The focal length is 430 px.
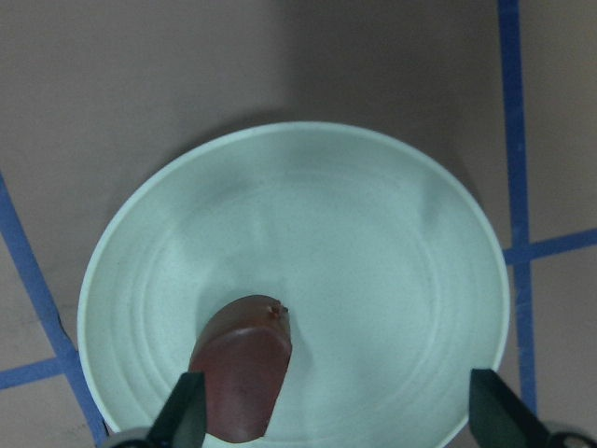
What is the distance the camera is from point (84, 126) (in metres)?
0.188

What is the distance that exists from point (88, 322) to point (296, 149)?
4.61 inches

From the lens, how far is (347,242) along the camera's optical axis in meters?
0.213

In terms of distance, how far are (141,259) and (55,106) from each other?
7.5cm

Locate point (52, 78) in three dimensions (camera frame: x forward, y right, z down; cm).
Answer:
(18.1, -10.5, -6.1)

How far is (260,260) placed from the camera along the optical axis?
0.692 feet

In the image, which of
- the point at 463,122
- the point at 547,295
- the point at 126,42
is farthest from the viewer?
the point at 547,295

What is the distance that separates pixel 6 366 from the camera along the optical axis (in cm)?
21.5

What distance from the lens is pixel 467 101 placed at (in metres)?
0.204

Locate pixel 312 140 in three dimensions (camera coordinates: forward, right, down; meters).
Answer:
(0.181, 0.004, -0.035)

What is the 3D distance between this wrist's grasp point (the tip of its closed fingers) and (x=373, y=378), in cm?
8.5

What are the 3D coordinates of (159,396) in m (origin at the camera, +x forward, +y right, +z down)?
(0.218, -0.073, 0.087)

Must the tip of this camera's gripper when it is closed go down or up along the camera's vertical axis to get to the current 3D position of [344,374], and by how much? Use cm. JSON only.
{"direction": "down", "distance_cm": 2.4}

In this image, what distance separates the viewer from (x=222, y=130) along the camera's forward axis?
19.5cm

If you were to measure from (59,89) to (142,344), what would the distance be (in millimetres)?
123

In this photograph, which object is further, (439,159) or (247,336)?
(439,159)

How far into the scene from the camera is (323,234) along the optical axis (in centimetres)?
21.1

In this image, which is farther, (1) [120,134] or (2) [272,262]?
(2) [272,262]

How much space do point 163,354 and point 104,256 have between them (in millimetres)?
65

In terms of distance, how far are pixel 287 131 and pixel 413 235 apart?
85 millimetres

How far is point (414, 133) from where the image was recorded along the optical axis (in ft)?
0.673

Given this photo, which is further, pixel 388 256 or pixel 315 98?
pixel 388 256

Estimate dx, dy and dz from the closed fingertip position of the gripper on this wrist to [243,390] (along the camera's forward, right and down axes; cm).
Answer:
(2.3, -3.7, 1.3)

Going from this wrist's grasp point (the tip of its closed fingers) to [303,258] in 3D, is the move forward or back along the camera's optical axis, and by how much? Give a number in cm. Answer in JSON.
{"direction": "forward", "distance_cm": 5.3}

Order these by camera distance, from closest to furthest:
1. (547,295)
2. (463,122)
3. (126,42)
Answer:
(126,42)
(463,122)
(547,295)

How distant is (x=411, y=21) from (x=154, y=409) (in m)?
0.222

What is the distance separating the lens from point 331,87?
195 millimetres
